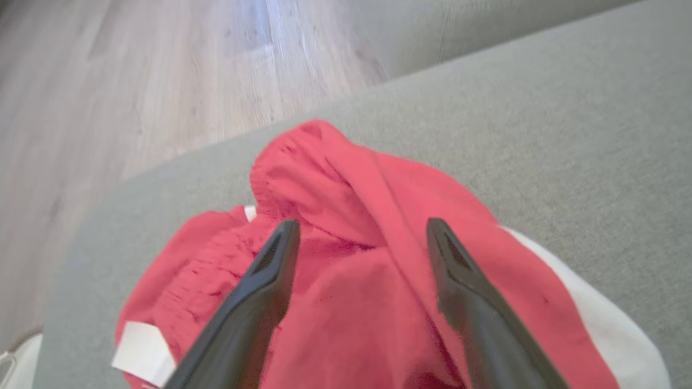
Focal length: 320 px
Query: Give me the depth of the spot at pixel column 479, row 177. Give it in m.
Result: 0.222 m.
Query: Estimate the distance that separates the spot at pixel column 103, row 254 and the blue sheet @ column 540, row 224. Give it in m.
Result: I don't see any blue sheet in this image.
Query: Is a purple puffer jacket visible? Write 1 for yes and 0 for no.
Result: 0
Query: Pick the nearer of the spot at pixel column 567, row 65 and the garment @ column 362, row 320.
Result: The garment @ column 362, row 320.
